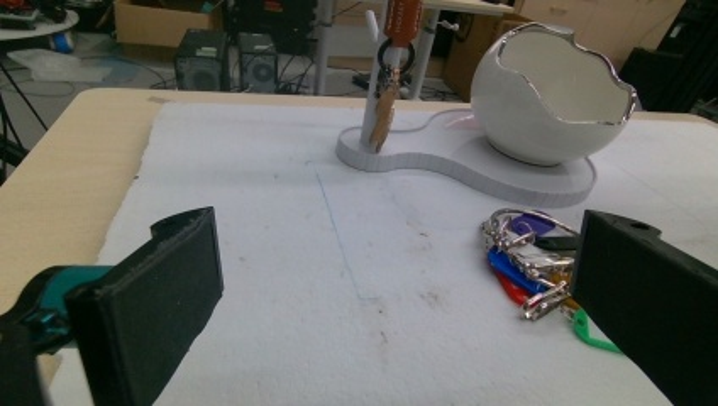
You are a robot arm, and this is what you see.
7.8 centimeters of clearance, enough for the white egg-shaped bowl?
No

At what distance from the camera does the white egg-shaped bowl appear (centimeters)? Roughly is fine. Tell me briefly.
Depth: 29 centimeters.

